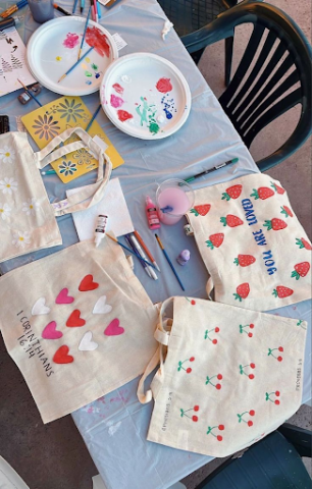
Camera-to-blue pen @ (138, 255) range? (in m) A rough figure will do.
1.2 metres

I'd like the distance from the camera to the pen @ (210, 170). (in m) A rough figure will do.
1.3 metres

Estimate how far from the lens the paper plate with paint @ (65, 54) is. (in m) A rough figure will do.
1.4 metres

